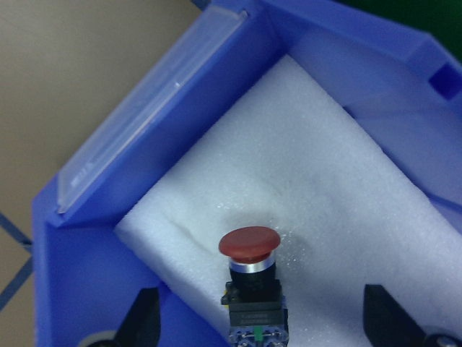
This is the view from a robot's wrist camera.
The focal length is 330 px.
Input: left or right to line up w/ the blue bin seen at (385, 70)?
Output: Right
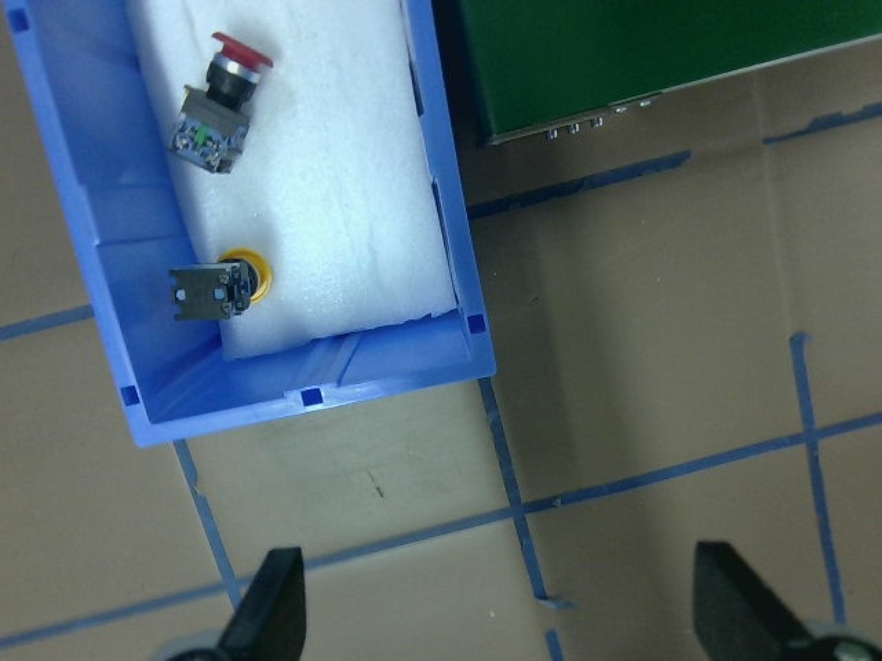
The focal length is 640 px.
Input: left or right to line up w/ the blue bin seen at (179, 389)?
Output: Left
